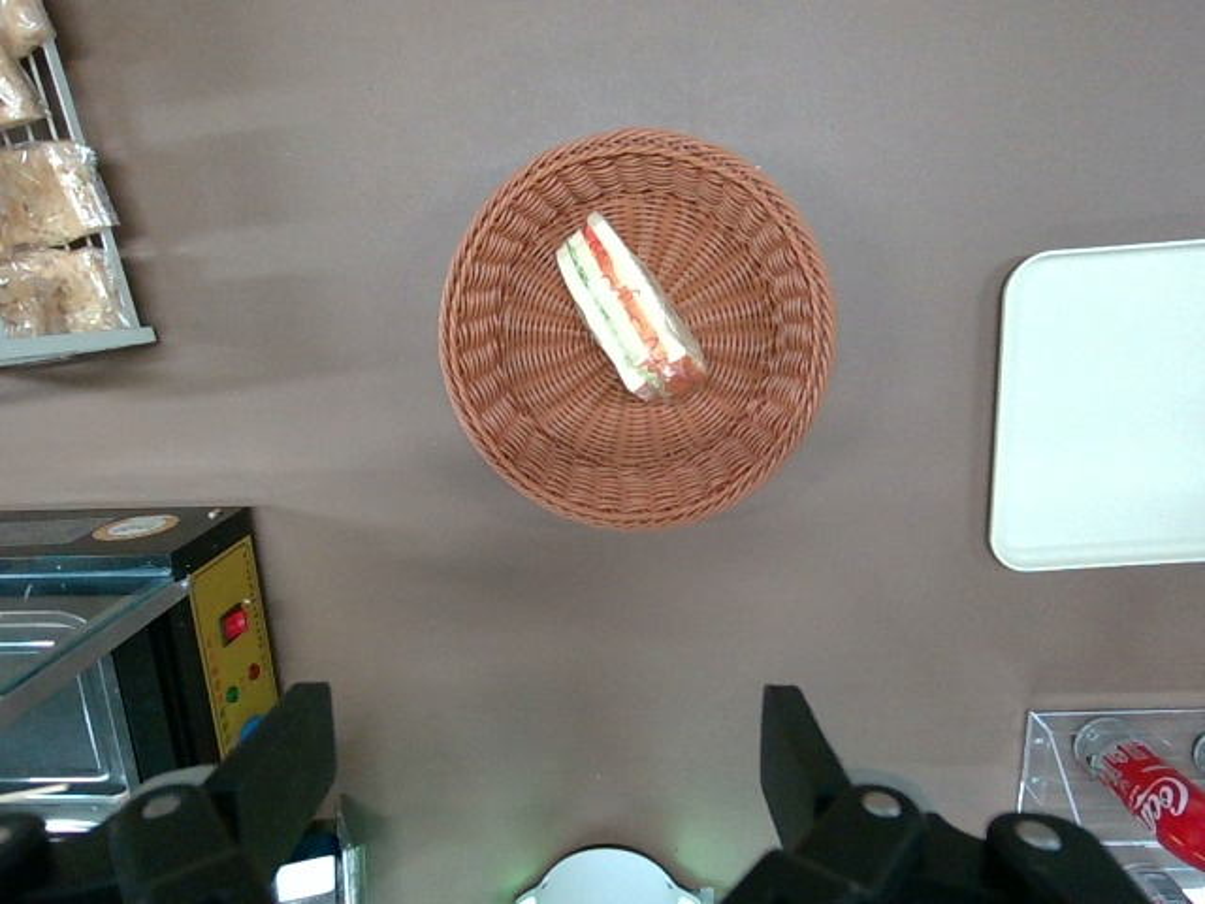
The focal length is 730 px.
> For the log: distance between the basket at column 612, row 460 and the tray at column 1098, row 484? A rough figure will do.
41 cm
